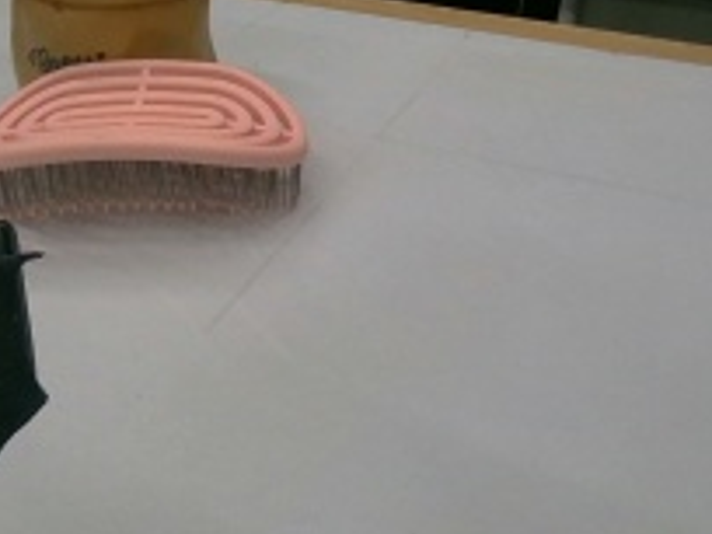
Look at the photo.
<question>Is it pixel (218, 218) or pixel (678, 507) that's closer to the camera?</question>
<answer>pixel (678, 507)</answer>
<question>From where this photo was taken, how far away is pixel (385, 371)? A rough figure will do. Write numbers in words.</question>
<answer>two hundred seven millimetres</answer>
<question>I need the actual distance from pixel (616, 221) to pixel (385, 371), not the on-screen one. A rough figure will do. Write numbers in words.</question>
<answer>one hundred fourteen millimetres</answer>
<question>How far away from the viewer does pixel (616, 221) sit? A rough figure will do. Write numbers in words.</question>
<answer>two hundred seventy millimetres</answer>
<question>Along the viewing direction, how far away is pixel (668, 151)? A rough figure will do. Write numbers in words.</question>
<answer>three hundred sixteen millimetres</answer>
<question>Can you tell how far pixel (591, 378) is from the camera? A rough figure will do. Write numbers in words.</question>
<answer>two hundred seven millimetres</answer>
